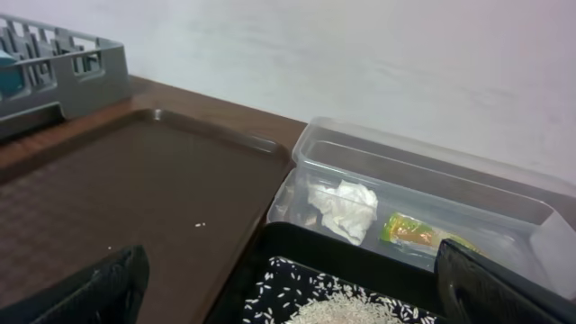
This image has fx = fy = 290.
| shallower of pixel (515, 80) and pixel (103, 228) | pixel (103, 228) |
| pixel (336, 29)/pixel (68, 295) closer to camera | pixel (68, 295) |
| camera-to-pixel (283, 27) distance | 22 inches |
